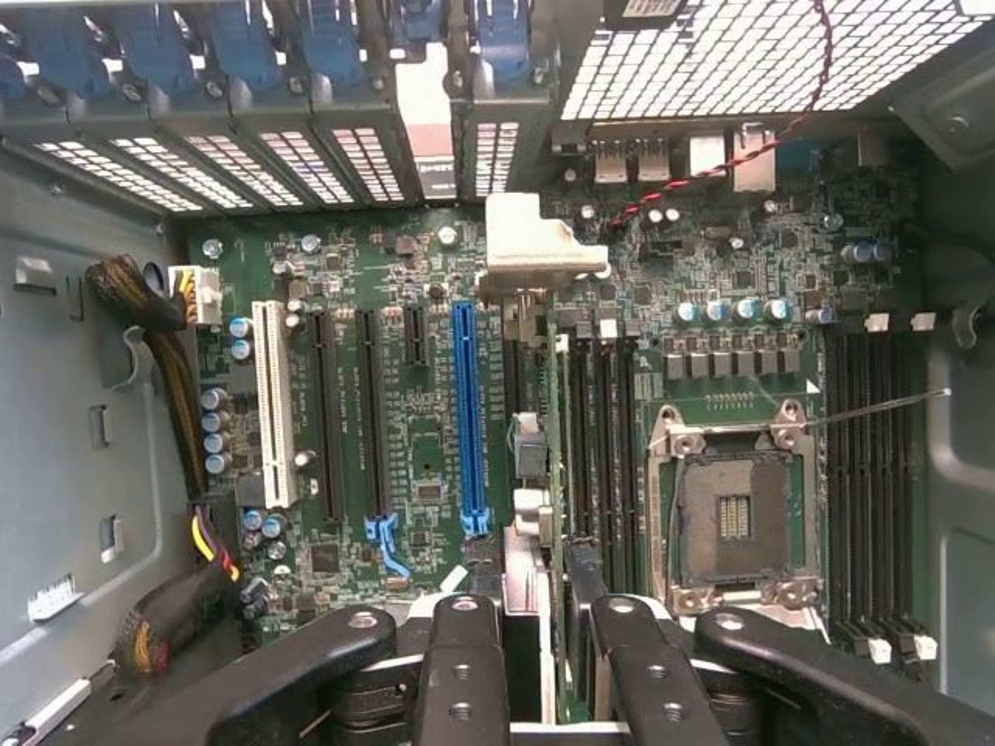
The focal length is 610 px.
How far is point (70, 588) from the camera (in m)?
0.186
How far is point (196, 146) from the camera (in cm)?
17.3
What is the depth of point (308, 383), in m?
0.263
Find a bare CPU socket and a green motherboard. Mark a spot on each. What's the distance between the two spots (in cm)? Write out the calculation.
Bare CPU socket: pixel (734, 504), depth ~ 27.3 cm
Green motherboard: pixel (391, 465), depth ~ 26.7 cm
Offset in the image plane ~ 15.3 cm
Depth offset = 27.3 - 26.7 = 0.6 cm
Total distance = sqrt(offset in the image plane**2 + depth offset**2) = sqrt(15.3**2 + 0.6**2) = 15.3 cm
